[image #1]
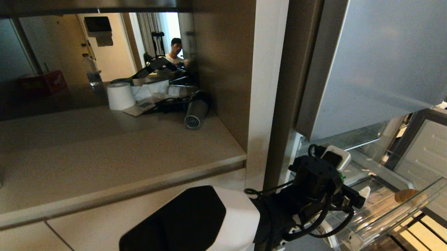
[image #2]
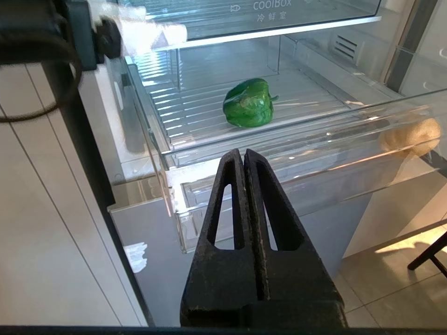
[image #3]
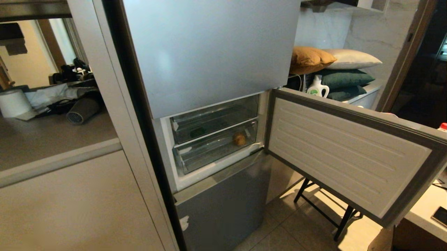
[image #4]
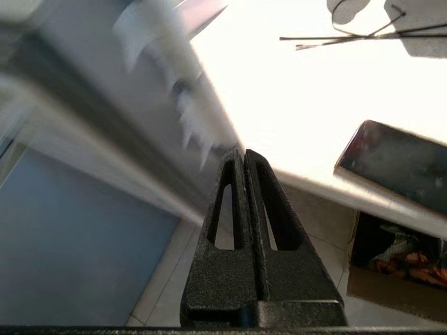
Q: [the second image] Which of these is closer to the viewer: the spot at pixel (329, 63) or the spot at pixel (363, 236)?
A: the spot at pixel (329, 63)
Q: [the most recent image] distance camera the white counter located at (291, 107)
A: ~44.6cm
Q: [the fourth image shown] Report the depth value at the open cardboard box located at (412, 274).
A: ~90.2cm
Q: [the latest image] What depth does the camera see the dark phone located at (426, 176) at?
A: ~34.5cm
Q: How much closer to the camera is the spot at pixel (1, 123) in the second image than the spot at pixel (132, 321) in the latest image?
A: 76.9cm
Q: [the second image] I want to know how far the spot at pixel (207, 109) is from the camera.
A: ~57.8cm
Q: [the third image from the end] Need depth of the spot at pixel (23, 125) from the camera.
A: ~43.9cm
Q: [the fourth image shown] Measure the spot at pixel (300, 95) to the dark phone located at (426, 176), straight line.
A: ~19.6cm
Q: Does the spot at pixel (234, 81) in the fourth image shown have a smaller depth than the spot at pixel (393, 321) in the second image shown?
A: yep
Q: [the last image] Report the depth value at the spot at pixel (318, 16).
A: ~50.3cm
